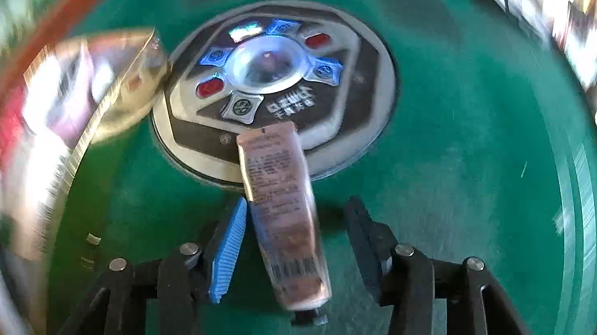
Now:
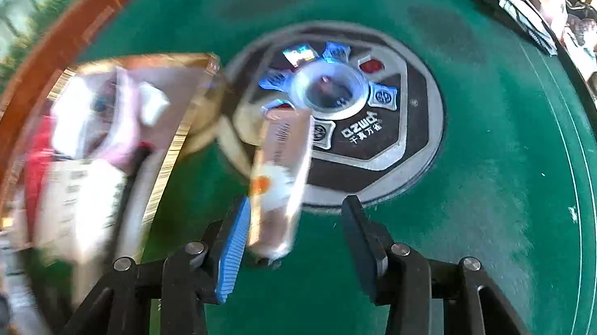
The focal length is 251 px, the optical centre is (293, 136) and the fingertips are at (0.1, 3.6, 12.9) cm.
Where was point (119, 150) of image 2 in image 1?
[70, 125]
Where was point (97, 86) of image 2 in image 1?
[65, 66]
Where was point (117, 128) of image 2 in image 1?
[72, 105]
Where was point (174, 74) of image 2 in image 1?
[126, 53]
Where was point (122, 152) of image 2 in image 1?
[72, 127]
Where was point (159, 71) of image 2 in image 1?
[115, 51]
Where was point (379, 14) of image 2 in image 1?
out of view
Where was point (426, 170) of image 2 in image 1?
[364, 153]
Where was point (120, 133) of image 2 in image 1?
[74, 109]
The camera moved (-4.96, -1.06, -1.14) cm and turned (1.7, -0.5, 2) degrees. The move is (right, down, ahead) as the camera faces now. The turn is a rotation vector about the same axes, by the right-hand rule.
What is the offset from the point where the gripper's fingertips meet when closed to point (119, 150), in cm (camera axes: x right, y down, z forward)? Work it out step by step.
Same point in image 1: (70, 125)
Lens distortion: too large to triangulate
Depth by eye ≈ 15.6 cm
Right of the camera ≈ -13.2 cm
Down from the camera ≈ 1.1 cm
Offset = (right, down, depth) − fingertips = (-13.2, 1.1, 15.6) − (0.1, 3.6, 12.9) = (-13.3, -2.5, 2.7) cm
Would the fingertips close on that exact spot? no
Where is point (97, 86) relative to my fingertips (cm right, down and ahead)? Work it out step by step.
Same point in image 1: (65, 66)
Lens distortion: too large to triangulate
Depth by eye ≈ 18.5 cm
Right of the camera ≈ -19.1 cm
Down from the camera ≈ -4.8 cm
Offset = (right, down, depth) − fingertips = (-19.1, -4.8, 18.5) − (0.1, 3.6, 12.9) = (-19.2, -8.4, 5.6) cm
Would the fingertips close on that exact spot? no
